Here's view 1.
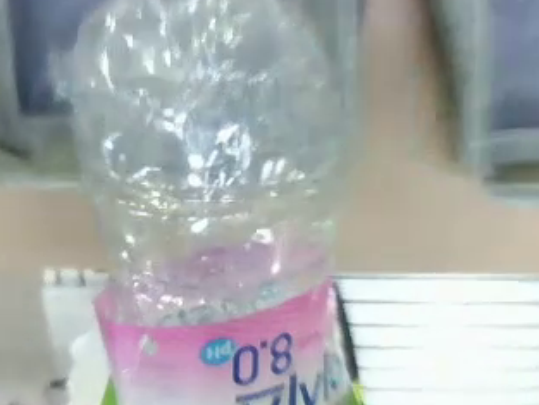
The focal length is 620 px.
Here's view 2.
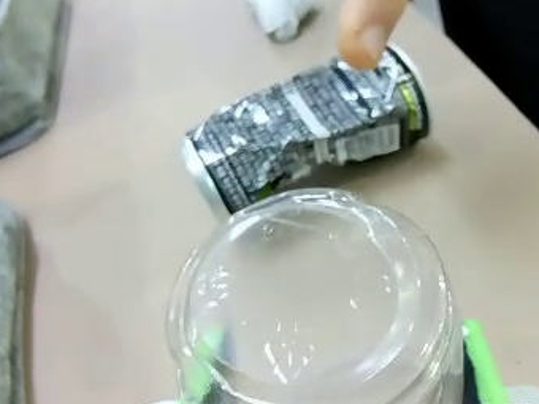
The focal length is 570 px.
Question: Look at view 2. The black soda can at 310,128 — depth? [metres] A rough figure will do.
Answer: 0.25 m.

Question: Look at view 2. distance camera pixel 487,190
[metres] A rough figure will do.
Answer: 0.25 m.

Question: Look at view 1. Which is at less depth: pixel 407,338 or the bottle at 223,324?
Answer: The bottle at 223,324.

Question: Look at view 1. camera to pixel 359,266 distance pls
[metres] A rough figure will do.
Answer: 0.50 m.

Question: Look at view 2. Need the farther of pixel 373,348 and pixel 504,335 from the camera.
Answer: Pixel 504,335.

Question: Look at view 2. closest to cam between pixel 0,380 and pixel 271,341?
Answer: Pixel 271,341.

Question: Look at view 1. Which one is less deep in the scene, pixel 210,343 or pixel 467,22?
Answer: Pixel 210,343.

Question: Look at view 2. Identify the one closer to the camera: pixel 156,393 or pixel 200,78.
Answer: Pixel 156,393.

